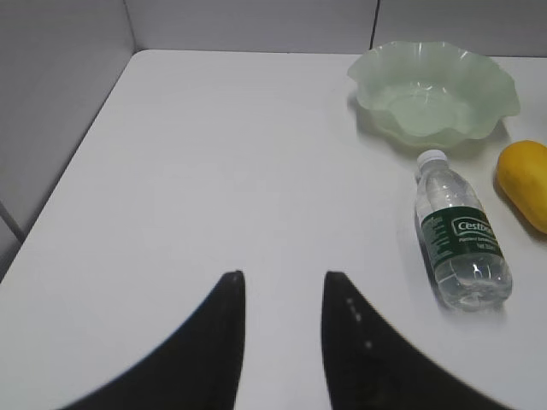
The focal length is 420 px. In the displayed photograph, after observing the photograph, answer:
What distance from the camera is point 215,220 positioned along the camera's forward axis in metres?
0.45

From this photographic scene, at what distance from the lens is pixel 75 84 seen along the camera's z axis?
1.715 feet

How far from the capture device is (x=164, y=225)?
1.454ft

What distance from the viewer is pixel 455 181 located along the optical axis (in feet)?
1.36

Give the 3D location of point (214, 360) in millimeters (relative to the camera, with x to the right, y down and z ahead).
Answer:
(-11, 30, 75)

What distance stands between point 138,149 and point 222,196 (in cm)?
13.9

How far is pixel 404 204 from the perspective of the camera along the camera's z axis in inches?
18.18

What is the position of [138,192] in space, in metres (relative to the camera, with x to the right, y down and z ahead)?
(-0.153, 0.003, 0.477)

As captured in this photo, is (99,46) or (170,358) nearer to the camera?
(170,358)

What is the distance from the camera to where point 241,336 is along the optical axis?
0.11 m

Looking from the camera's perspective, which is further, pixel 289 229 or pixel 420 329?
pixel 289 229

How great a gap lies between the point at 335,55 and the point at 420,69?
5.71 inches

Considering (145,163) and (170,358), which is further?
(145,163)

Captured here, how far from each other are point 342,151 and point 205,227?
0.20 metres

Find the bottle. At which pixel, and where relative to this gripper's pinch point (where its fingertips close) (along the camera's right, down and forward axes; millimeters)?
(461, 243), offset (157, 11, 242)

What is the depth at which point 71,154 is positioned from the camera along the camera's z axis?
0.52 metres

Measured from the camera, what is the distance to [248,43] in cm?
68.5

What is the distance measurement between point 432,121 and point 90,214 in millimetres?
435
